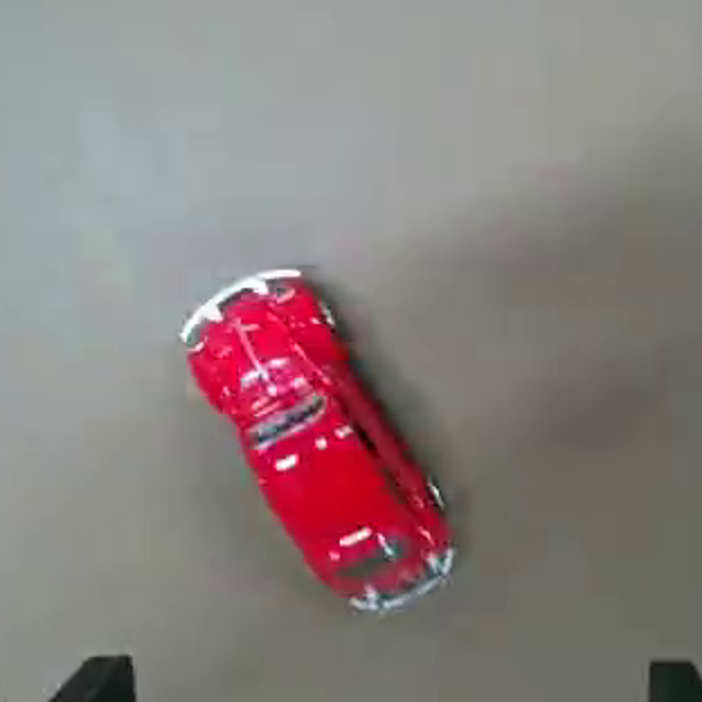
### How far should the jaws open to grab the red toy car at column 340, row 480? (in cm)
4.2cm

